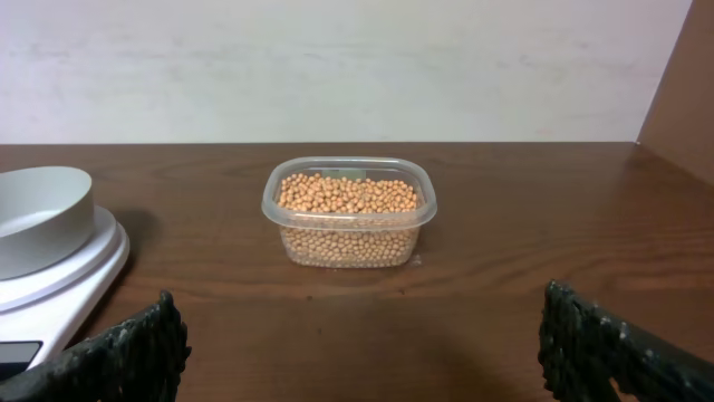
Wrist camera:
Along the line the hand is pointing, how far ahead of the fingertips does the bowl seen at 46,193 lie?
About 223 millimeters

Work out how far the gripper fingertips are from the scale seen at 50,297.
About 299 millimeters

am i left of the bowl seen at 46,193
No

